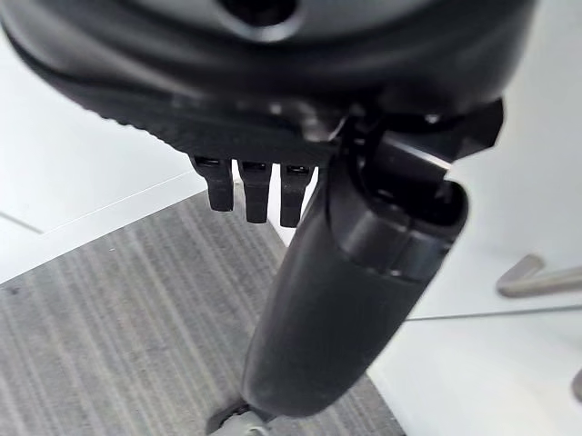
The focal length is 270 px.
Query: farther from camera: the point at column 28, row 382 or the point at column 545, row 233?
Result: The point at column 28, row 382.
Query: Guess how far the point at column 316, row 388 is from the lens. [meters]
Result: Roughly 0.082 m.
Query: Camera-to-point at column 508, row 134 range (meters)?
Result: Roughly 0.111 m.
